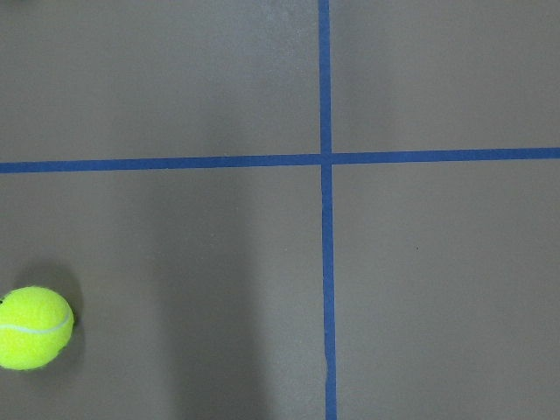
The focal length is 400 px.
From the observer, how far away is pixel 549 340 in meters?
0.37

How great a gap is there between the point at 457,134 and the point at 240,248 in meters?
0.23

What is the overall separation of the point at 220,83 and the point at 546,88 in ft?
0.98

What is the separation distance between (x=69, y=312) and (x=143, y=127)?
0.18m

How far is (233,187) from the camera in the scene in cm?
37.8

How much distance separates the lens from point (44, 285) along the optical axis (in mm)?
383

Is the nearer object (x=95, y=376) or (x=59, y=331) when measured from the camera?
(x=59, y=331)

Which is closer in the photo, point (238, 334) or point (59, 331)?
point (59, 331)

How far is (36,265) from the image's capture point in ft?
1.26

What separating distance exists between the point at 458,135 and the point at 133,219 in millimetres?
312

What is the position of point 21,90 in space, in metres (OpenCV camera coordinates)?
(-0.247, -0.113, 0.384)

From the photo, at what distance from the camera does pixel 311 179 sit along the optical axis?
37.5 cm

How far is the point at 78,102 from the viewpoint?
38.2 centimetres

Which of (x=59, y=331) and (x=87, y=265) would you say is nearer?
(x=59, y=331)

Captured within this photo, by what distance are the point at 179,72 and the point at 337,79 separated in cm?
14.7

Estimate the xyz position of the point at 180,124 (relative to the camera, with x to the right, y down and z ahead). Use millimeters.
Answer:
(-93, -79, 379)

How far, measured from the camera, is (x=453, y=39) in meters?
0.37

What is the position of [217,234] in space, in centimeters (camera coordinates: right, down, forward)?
(-5.9, 2.4, 37.8)

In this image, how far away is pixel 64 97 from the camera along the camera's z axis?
0.38 meters

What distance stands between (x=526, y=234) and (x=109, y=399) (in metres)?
0.42

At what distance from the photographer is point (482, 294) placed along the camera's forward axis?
37.1 cm
